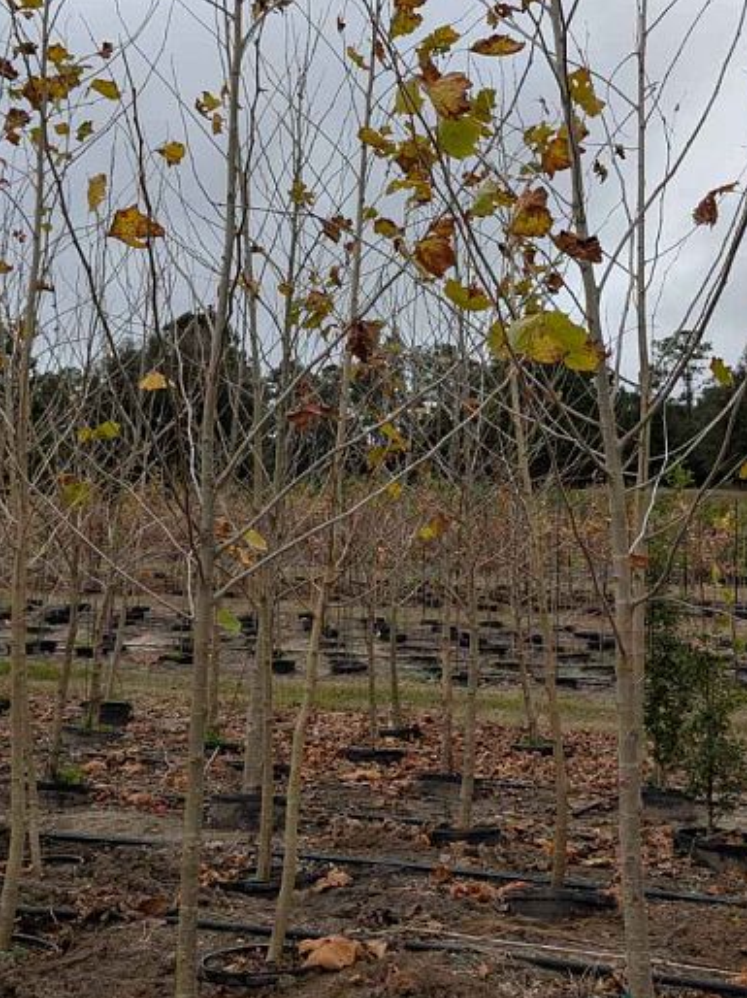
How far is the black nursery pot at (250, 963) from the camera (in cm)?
574.6
